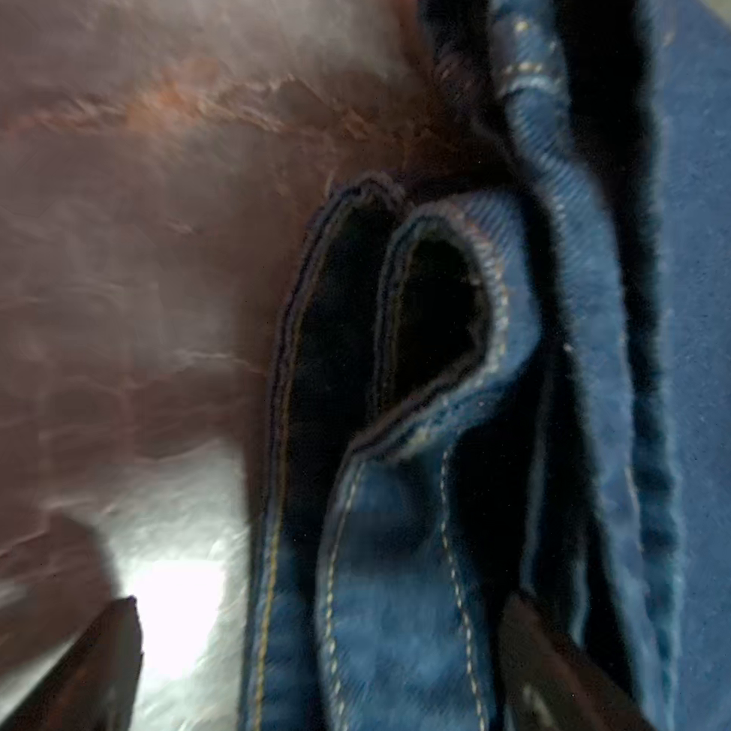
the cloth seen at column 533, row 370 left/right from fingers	Right: 0.04 m.
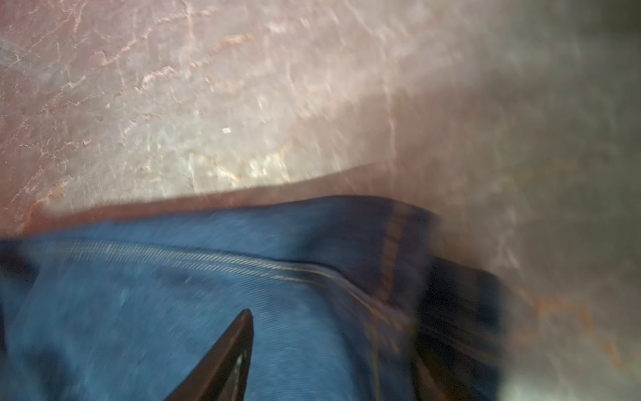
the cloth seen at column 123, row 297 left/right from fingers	Left: 0.14 m.
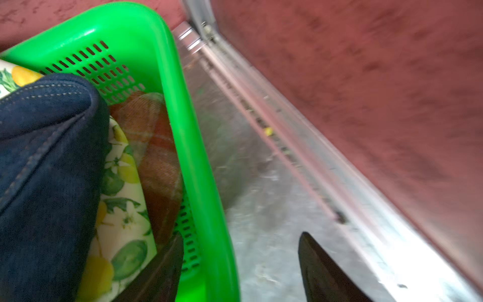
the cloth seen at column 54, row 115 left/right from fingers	Left: 0.14 m.
